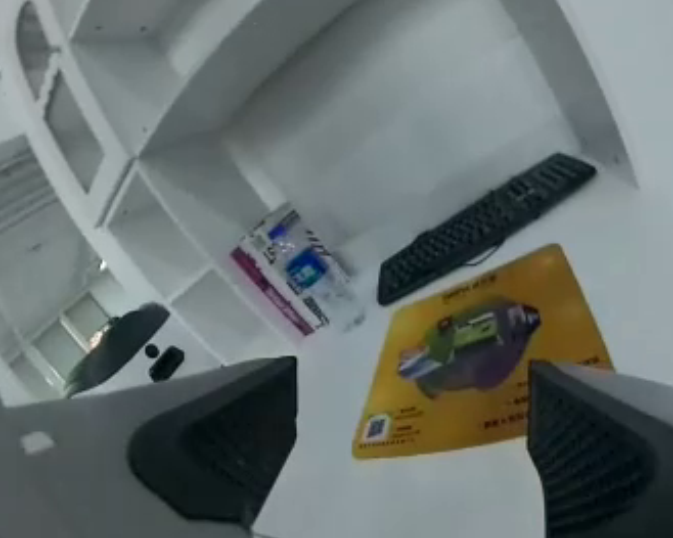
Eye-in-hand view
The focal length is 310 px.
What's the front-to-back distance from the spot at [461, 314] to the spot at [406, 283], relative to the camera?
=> About 14.3 centimeters
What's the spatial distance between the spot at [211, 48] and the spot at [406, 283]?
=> About 49.3 centimeters
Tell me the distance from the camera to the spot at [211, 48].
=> About 38.8 centimeters
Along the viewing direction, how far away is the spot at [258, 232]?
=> About 64.0 centimeters
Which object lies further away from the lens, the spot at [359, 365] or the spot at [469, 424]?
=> The spot at [359, 365]
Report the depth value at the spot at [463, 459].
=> About 24.7 centimeters
